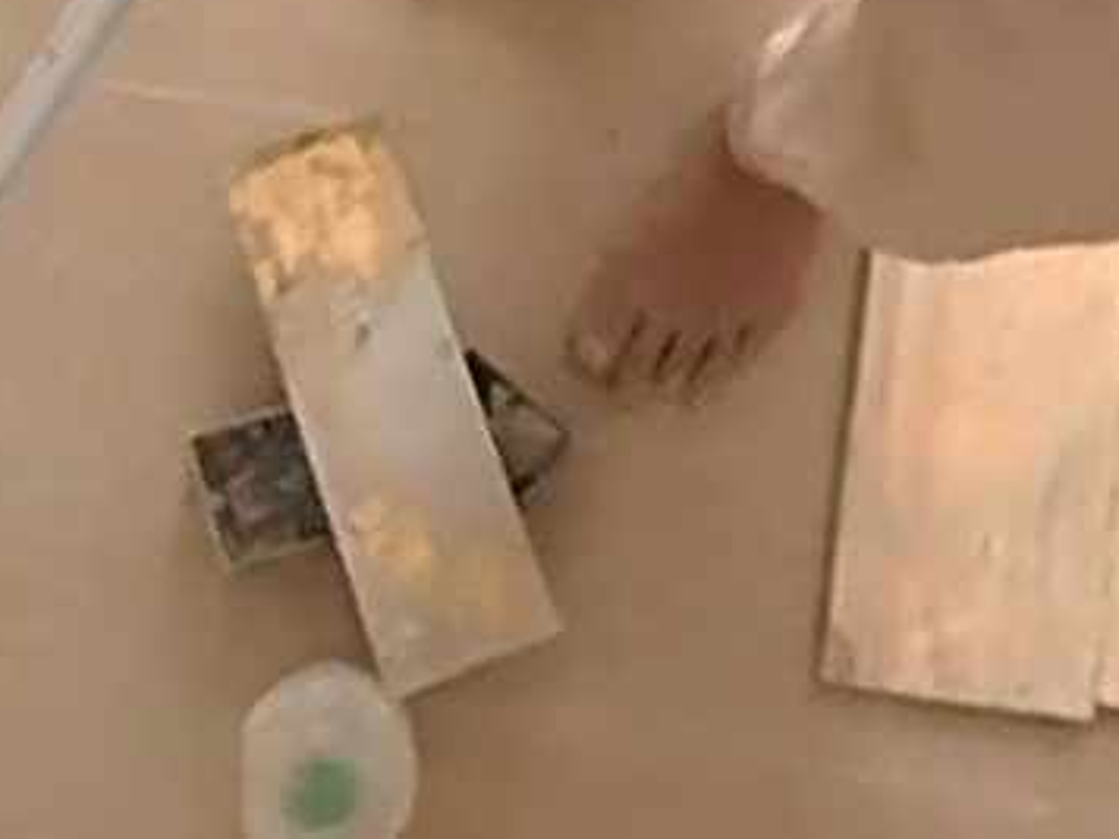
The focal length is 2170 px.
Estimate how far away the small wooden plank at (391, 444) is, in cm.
110.1
